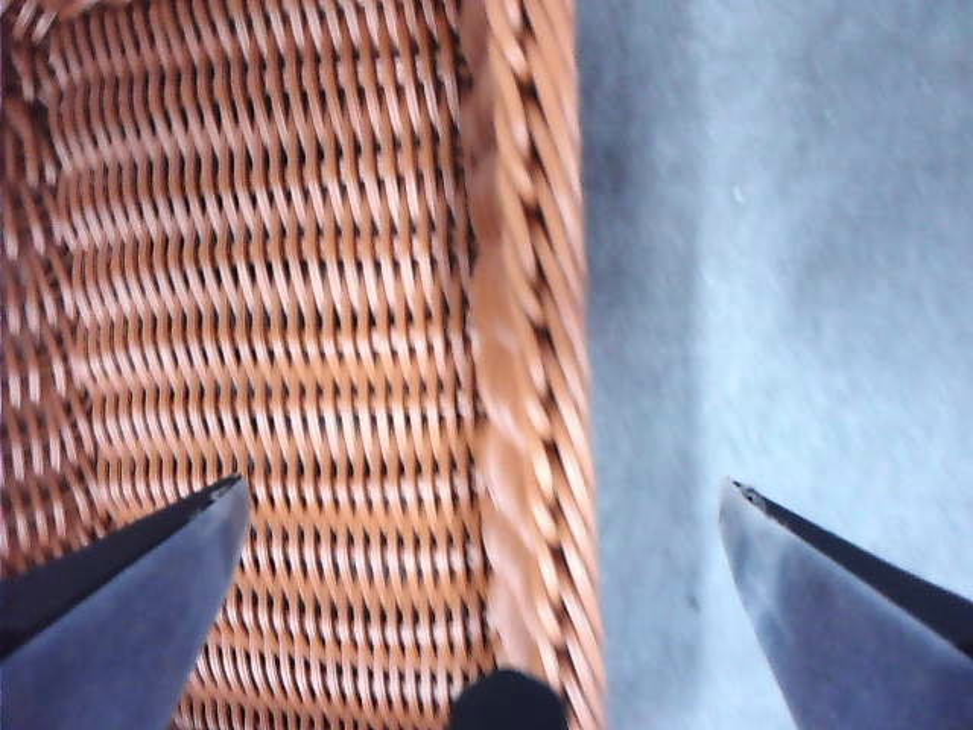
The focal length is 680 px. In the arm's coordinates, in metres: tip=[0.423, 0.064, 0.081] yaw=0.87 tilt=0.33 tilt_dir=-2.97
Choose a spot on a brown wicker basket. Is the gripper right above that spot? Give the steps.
Brown wicker basket: at (292, 266)
Where the gripper would land: (514, 473)
Gap right in the picture ≈ -0.074 m
Gap up in the picture ≈ 0.042 m
Picture right, in the arm's axes = (cos(yaw), sin(yaw)) = (cos(0.87), sin(0.87)) = (0.645, 0.764)
Picture up, in the arm's axes = (-sin(yaw), cos(yaw)) = (-0.764, 0.645)
Move = gap right * picture right + gap up * picture up = -0.074 * (0.645, 0.764) + 0.042 * (-0.764, 0.645) = (-0.080, -0.029) m
Goal = tip + move = (0.423, 0.064) + (-0.080, -0.029) = (0.343, 0.035) m
Length of the move = sqrt((-0.080)^2 + (-0.029)^2) = 0.085 m
Lined up (within 0.02 m)? 0.085 >= 0.02, so no
